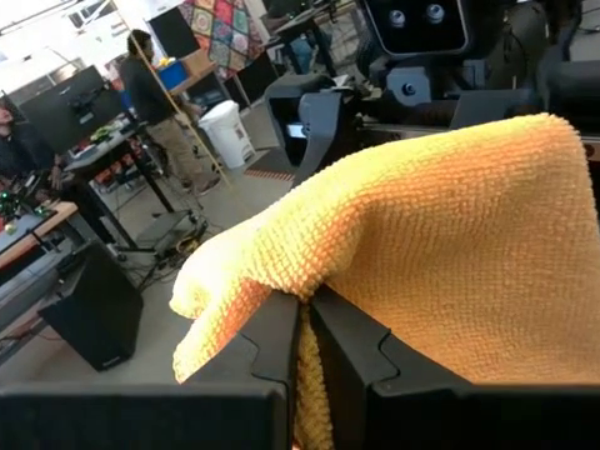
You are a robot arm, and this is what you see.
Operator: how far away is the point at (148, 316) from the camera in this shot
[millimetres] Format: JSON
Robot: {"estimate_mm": 2742}
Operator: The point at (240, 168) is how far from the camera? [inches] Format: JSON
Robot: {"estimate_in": 170.1}
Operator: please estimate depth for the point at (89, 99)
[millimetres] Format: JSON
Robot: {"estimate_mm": 3006}
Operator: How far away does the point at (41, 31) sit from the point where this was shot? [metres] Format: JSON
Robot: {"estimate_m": 4.600}
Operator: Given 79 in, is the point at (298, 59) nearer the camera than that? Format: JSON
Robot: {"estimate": false}
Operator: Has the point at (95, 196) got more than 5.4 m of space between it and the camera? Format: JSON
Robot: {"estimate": false}
